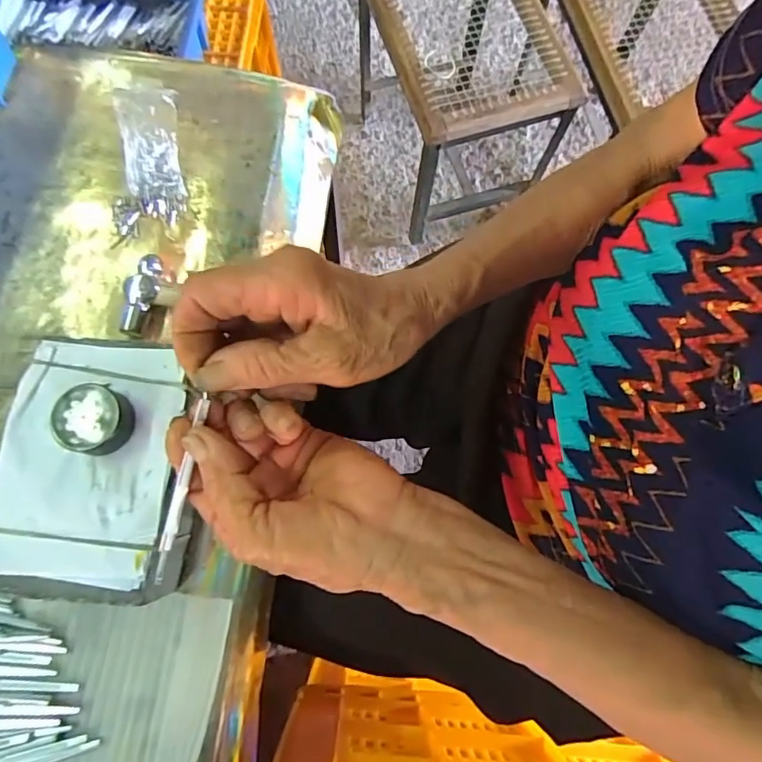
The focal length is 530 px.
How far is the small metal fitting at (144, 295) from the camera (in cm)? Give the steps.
Edges: (152, 254), (126, 335)
True size ≈ 6.3 cm
Size in the image = √((152 - 126)² + (335 - 254)²) = 85 px
Depth = focal length × true size / size in the image = 530 × 6.3 / 85 = 39.3 cm
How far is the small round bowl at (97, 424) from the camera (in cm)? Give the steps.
Edges: (50, 418), (135, 418)
True size ≈ 4.8 cm
Size in the image = 135 - 50 = 85 px
Depth = focal length × true size / size in the image = 530 × 4.8 / 85 = 29.9 cm
